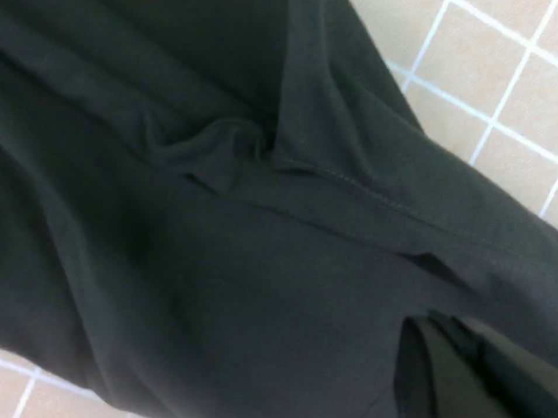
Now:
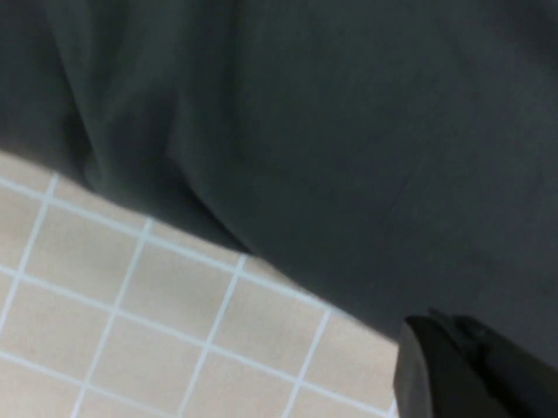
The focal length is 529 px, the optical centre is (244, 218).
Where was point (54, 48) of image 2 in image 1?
[52, 231]
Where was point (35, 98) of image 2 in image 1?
[30, 279]
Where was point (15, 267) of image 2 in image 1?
out of view
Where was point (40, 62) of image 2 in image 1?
[37, 244]
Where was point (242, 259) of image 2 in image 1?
out of view
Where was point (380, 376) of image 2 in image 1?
out of view
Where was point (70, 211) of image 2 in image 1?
[59, 385]
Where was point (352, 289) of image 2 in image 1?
out of view
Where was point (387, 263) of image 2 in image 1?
out of view
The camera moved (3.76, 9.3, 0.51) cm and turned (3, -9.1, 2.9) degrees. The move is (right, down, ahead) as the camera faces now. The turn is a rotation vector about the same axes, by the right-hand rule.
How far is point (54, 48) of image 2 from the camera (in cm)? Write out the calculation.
In image 1: (52, 231)
Lens distortion: small
Without the rotation = (52, 231) rotated by (-3, 9.1, -2.9) degrees = (144, 265)
Parallax in y = 265 - 48 = 217 px
Pixels from centre = 265 - 218 = 47 px
Depth = (focal length * move down - pixels from centre * move ahead) / parallax = (529 * 9.3 - 47 * 0.51) / 217 = (4919.7 - 23.97) / 217 = 4895.73 / 217 = 22.6 cm
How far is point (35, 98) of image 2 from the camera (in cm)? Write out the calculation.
In image 1: (30, 279)
Lens distortion: small
Without the rotation = (30, 279) rotated by (-3, 9.1, -2.9) degrees = (125, 312)
Parallax in y = 312 - 98 = 214 px
Pixels from centre = 312 - 218 = 94 px
Depth = (focal length * move down - pixels from centre * move ahead) / parallax = (529 * 9.3 - 94 * 0.51) / 214 = (4919.7 - 47.94) / 214 = 4871.76 / 214 = 22.8 cm
